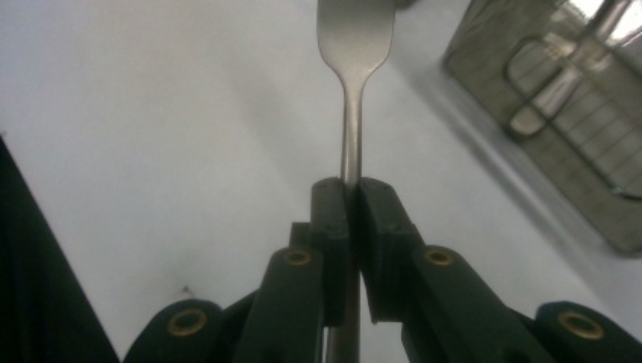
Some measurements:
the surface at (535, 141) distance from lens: 0.171 m.
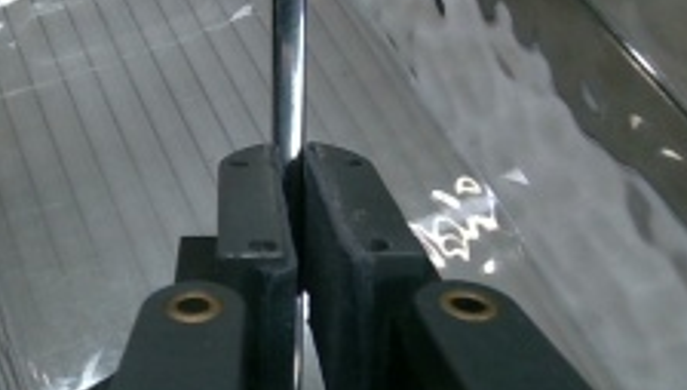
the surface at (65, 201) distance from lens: 0.190 m.
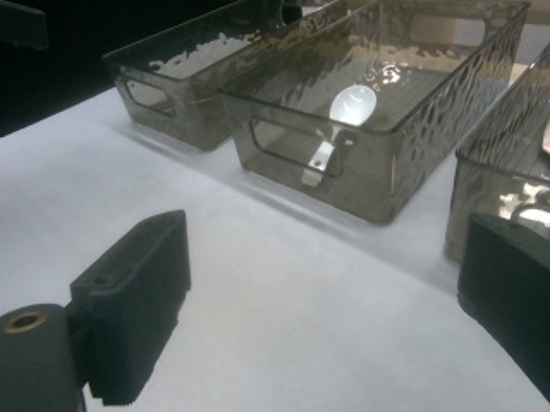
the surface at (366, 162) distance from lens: 0.228 m.
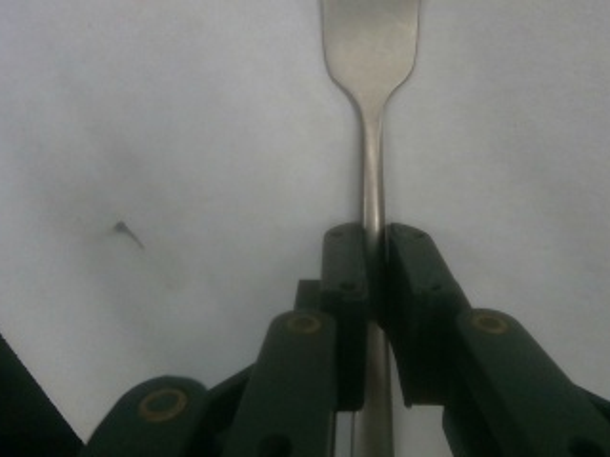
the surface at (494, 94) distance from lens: 0.102 m.
